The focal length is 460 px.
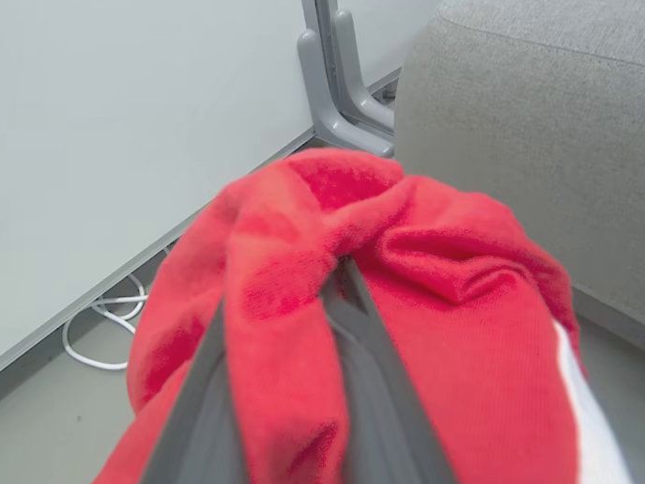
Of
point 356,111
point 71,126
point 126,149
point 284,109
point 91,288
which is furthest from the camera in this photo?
point 356,111

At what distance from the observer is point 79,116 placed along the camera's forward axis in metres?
0.502

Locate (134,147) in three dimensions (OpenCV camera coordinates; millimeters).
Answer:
(-238, -121, 569)

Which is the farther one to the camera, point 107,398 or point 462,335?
point 107,398

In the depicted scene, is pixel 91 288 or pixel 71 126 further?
pixel 91 288

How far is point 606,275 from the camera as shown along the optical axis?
1.370 feet

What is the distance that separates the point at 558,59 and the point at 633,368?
1.163 ft

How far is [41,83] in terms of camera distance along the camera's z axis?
46.0cm

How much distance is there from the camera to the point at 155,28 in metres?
0.517

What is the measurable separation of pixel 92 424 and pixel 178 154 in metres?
0.366

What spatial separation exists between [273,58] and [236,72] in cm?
6.9

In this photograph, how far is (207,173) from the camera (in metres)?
0.670

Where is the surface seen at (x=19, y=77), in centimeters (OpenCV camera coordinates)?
(-31.0, -16.8, 44.3)

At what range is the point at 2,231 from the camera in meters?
0.501

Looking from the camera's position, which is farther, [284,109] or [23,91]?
[284,109]

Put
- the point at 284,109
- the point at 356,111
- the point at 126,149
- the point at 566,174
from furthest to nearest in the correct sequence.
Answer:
1. the point at 356,111
2. the point at 284,109
3. the point at 126,149
4. the point at 566,174

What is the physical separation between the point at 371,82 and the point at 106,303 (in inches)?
23.41

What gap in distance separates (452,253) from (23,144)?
20.82 inches

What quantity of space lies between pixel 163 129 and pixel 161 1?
155 millimetres

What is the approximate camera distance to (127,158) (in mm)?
569

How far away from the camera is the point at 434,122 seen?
47.0 centimetres

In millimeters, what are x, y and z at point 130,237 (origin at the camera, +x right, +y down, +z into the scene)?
(-266, -6, 628)

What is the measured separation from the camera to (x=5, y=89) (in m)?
0.438
